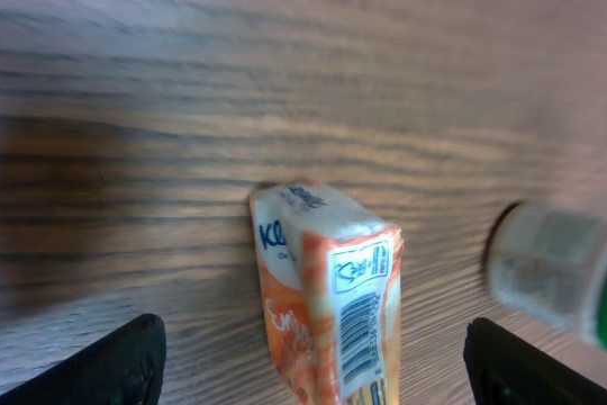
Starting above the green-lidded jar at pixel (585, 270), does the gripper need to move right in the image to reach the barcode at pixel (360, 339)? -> no
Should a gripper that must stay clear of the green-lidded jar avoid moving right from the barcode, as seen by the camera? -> yes
